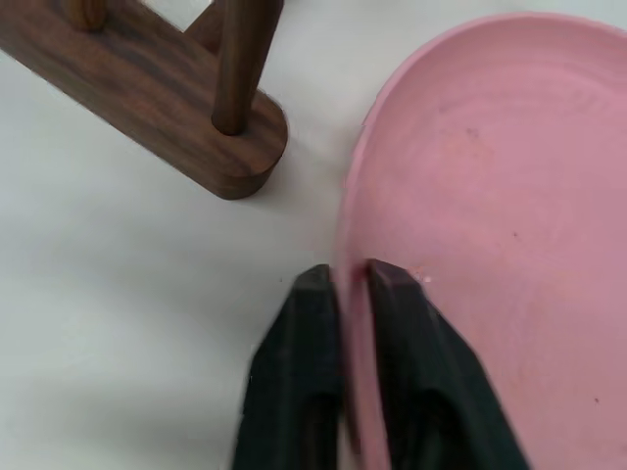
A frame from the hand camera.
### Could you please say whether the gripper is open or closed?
Closed on the plate's rim

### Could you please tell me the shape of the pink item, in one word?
Round

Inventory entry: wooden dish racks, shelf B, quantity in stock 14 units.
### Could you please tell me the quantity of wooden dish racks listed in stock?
14 units

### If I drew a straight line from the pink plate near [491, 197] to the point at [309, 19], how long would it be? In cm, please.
approximately 9.2 centimeters

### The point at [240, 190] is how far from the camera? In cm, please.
approximately 11.5 centimeters

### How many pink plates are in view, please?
There is one pink plate.

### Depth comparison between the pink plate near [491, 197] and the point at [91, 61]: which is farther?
the pink plate near [491, 197]

